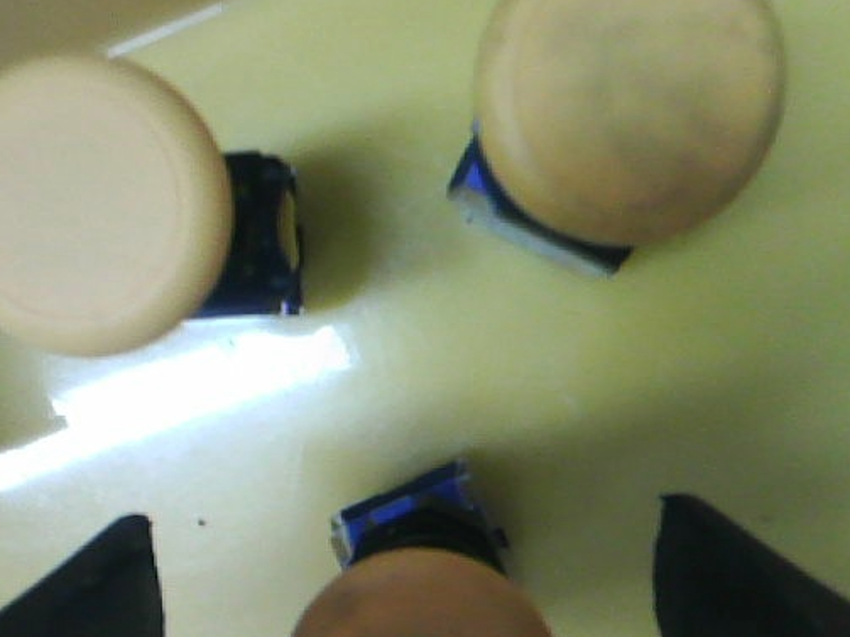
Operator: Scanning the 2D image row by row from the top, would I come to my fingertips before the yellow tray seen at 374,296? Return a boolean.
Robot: False
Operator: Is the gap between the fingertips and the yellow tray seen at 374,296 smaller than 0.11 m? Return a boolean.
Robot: True
